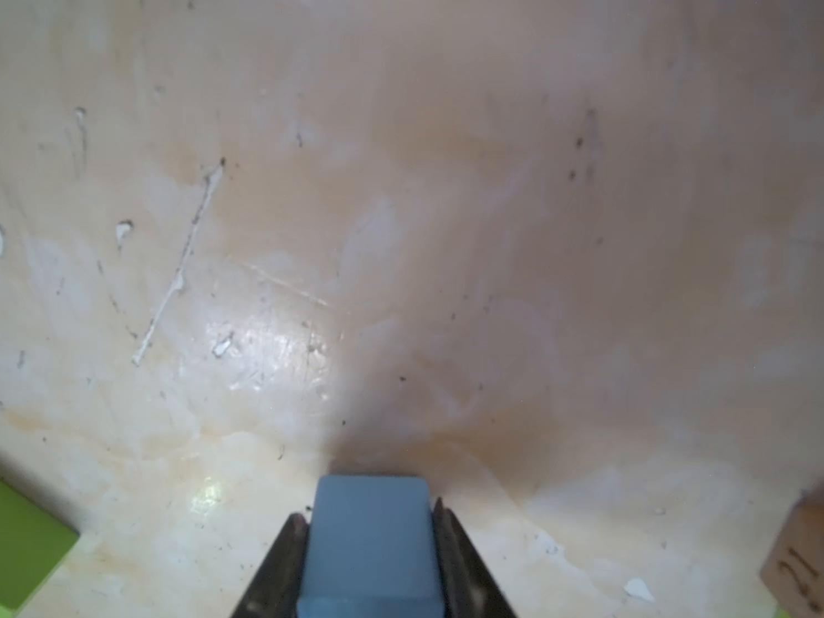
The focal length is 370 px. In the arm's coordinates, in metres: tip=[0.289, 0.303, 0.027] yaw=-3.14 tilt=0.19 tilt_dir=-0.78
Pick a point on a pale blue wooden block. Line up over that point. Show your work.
Pale blue wooden block: at (370, 558)
Going straight down, the gripper lands at: (373, 535)
Gap right in the image ≈ 0.001 m
Gap up in the image ≈ 0.008 m, after correcting for the viewing angle (in raw pixels, the point is below the landing spot)
Image right, in the arm's axes = (cos(yaw), sin(yaw)) = (cos(-3.14), sin(-3.14)) = (-1.000, -0.002)
Image up, in the arm's axes = (-sin(yaw), cos(yaw)) = (0.002, -1.000)
Move = gap right × image right + gap up × image up = 0.001 × (-1.000, -0.002) + 0.008 × (0.002, -1.000) = (-0.001, -0.008) m
Goal = tip + move = (0.289, 0.303) + (-0.001, -0.008) = (0.288, 0.295) m
Distance to move = √((-0.001)² + (-0.008)²) = 0.008 m
Lined up already (within 0.02 m)? 0.008 < 0.02, so yes
